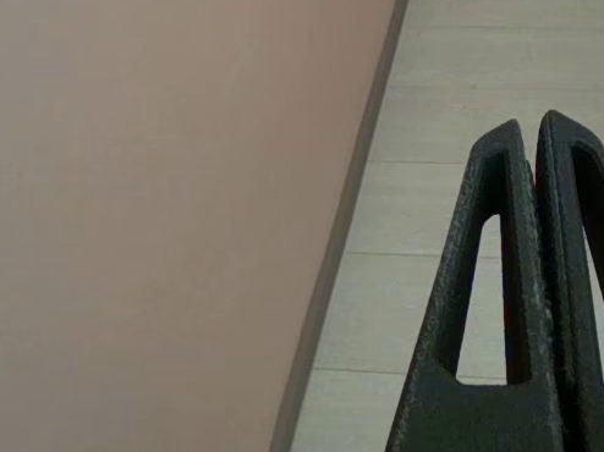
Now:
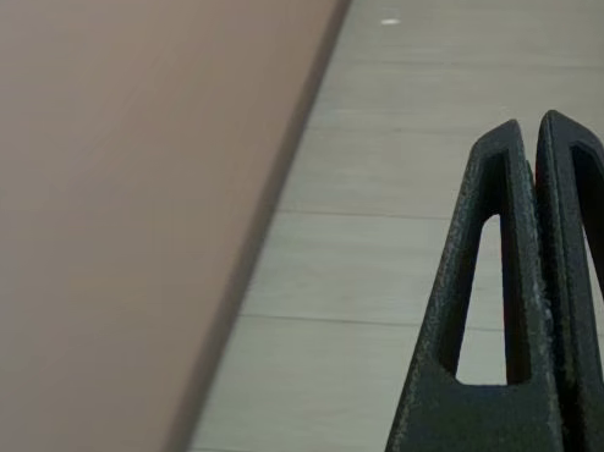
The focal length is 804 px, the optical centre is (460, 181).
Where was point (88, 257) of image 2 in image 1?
[244, 174]
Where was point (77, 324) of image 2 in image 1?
[237, 233]
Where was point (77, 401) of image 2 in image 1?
[237, 304]
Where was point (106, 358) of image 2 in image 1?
[255, 270]
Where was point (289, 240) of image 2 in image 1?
[381, 185]
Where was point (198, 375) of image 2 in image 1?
[313, 303]
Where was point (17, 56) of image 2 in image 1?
out of view
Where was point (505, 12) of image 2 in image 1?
out of view
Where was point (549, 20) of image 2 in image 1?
out of view
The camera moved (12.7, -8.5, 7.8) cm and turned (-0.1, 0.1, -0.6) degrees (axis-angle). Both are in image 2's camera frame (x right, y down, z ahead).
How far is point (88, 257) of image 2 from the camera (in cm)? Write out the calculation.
Same point in image 1: (244, 174)
Lens distortion: small
Corrected for the turn = (244, 174) rotated by (0.1, -0.1, 0.6) degrees = (243, 170)
Disparity in x = 243 - 88 = 155 px
Pixels from centre = 243 - 460 = -217 px
Depth = (focal length * move right - pixels from centre * move ahead) / disparity = (804 * 12.7 - (-217) * 7.8) / 155 = (10210.8 - (-1692.6)) / 155 = 11903.4 / 155 = 76.8 cm
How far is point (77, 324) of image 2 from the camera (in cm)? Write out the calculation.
Same point in image 1: (237, 233)
Lens distortion: small
Corrected for the turn = (237, 233) rotated by (0.1, -0.1, 0.6) degrees = (235, 229)
Disparity in x = 235 - 77 = 158 px
Pixels from centre = 235 - 460 = -225 px
Depth = (focal length * move right - pixels from centre * move ahead) / disparity = (804 * 12.7 - (-225) * 7.8) / 158 = (10210.8 - (-1755)) / 158 = 11965.8 / 158 = 75.7 cm
